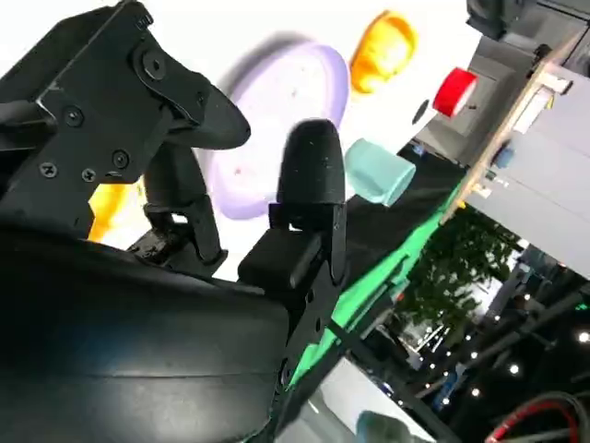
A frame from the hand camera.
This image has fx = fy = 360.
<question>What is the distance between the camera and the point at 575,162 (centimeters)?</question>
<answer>190 cm</answer>
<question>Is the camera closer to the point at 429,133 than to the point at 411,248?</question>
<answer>No</answer>
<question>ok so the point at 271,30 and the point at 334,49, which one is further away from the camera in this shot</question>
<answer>The point at 334,49</answer>
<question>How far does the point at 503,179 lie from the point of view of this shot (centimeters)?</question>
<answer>221 cm</answer>
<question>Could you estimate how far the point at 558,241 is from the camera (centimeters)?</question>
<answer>223 cm</answer>
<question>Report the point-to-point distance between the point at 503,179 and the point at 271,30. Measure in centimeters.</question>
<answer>233 cm</answer>
